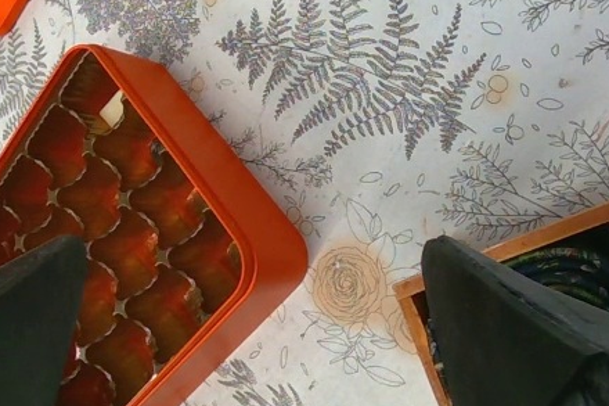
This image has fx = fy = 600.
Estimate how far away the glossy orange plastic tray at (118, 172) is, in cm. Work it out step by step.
Actual size ≈ 19.4 cm
Edges: (10, 139), (206, 376)
Apparent size = √((206 − 10)² + (376 − 139)²) = 308 px
Depth = focal length × actual size / apparent size = 600 × 19.4 / 308 = 37.8 cm
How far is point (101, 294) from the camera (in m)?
0.357
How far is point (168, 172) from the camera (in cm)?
35.1
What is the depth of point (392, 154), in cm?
30.7
